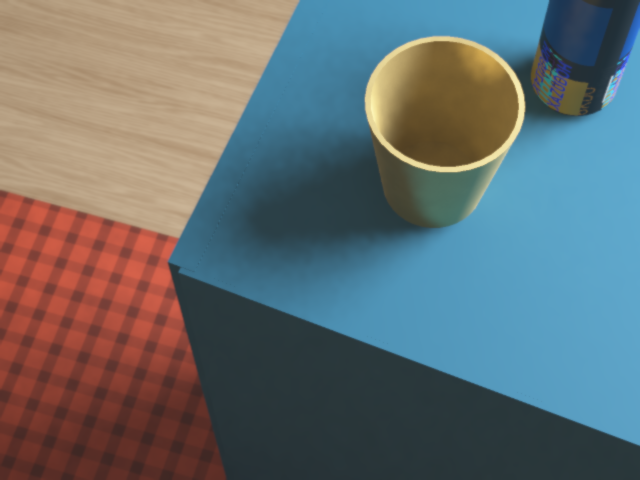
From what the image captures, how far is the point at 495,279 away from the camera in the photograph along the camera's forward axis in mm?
734

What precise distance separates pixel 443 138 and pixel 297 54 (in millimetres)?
110

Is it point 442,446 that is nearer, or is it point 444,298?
point 444,298

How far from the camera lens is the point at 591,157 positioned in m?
0.769

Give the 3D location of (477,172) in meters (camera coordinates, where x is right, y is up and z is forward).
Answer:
(0.083, 0.035, 0.672)

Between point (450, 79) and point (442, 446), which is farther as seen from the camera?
point (442, 446)

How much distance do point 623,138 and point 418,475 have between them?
284mm

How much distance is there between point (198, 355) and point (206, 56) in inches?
79.81

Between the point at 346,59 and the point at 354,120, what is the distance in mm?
45

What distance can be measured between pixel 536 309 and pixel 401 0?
226 mm

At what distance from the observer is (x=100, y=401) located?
153.3cm

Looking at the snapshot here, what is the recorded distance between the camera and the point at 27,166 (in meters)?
2.715

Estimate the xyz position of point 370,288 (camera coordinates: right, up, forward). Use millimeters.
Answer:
(29, -28, 732)

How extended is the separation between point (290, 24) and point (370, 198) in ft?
0.438

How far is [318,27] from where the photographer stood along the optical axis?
2.662ft

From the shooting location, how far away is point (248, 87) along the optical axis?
9.176ft

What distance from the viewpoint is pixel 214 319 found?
30.87 inches

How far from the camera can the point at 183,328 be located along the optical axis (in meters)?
1.573

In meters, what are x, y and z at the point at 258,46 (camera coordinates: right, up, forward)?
(-0.136, 0.429, 2.844)

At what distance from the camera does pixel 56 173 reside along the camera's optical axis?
270.7 cm
